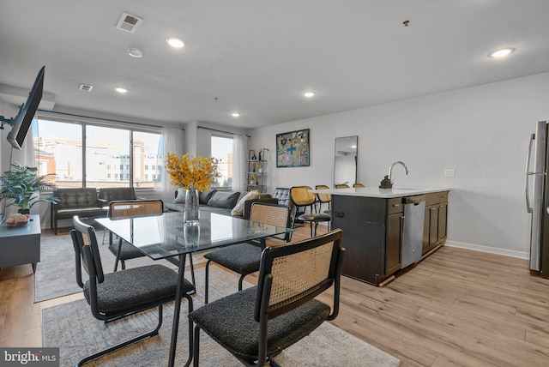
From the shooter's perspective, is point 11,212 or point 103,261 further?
point 11,212

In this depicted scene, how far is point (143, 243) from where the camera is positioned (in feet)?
4.37

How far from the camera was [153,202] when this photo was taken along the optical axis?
2.59 m

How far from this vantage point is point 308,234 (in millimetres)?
4508

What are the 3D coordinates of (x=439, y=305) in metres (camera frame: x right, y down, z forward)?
(1.35, 1.00, 2.12)

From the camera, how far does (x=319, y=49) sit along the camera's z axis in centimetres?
271

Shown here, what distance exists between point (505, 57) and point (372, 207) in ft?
7.60

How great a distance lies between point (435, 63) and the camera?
2984mm

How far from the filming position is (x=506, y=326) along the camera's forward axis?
183 cm

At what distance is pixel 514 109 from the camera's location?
342 cm

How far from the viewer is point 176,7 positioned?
204 centimetres

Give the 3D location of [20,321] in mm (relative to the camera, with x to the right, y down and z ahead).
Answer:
(-1797, 973, 1827)

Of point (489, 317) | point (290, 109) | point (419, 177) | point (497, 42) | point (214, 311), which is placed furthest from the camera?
point (290, 109)

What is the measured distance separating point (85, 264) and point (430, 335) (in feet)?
6.90

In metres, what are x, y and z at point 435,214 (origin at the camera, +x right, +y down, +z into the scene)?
(2.16, 0.42, 3.47)

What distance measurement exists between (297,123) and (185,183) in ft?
15.2

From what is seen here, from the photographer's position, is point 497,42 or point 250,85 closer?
point 497,42

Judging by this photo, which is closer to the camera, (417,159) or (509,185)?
(509,185)

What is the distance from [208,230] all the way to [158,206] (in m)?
1.17

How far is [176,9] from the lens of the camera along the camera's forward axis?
207 cm

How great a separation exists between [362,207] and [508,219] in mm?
2465

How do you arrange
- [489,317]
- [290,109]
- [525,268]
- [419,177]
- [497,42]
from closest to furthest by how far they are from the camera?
[489,317] < [497,42] < [525,268] < [419,177] < [290,109]

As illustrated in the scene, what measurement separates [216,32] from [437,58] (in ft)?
7.86
